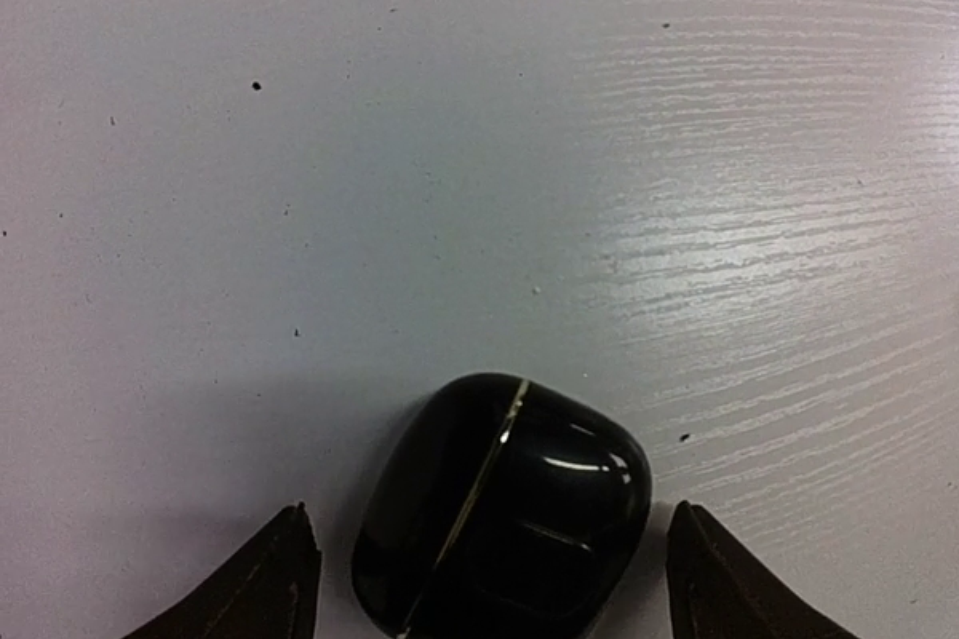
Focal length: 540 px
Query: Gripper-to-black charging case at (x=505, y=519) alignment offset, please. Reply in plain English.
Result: Needs 0.002 m to the right and 0.015 m up to point at the black charging case.
